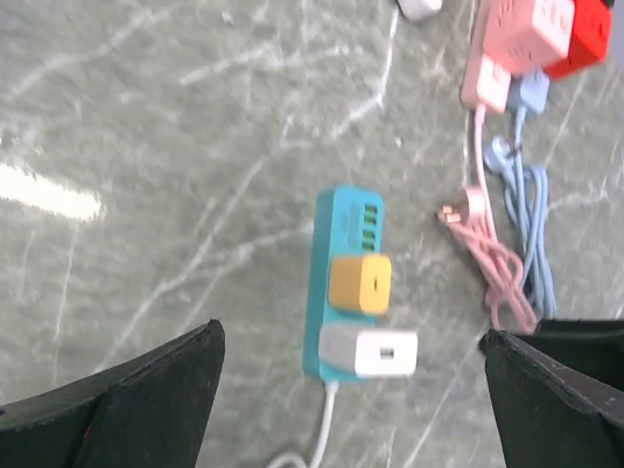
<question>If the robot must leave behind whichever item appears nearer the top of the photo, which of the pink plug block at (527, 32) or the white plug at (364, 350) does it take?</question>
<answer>the white plug</answer>
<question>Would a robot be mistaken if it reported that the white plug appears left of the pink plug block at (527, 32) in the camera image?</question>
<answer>no</answer>
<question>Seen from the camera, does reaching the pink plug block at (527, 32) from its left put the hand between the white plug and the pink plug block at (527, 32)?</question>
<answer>yes</answer>
